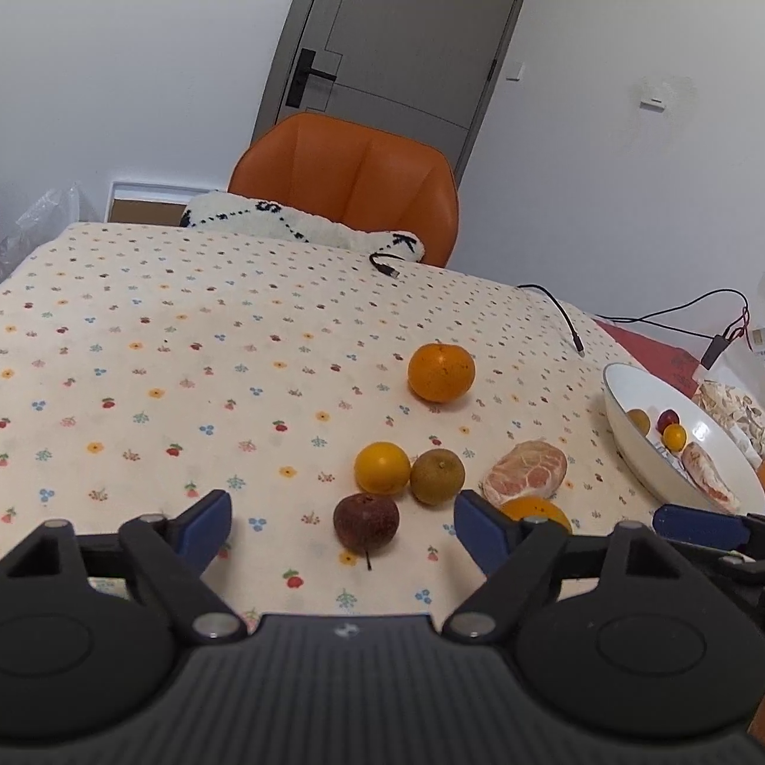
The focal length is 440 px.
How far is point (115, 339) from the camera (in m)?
0.239
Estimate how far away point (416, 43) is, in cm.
127.0
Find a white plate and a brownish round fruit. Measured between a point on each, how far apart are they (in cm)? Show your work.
White plate: at (629, 386), depth: about 35.4 cm
Brownish round fruit: at (365, 519), depth: about 16.3 cm
Difference in the image plane: about 27.0 cm
Depth difference = 35.4 - 16.3 = 19.1 cm
Straight-line distance = sqrt(difference in the image plane^2 + depth difference^2) = sqrt(27.0^2 + 19.1^2) = 33.1 cm
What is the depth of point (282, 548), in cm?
16.3
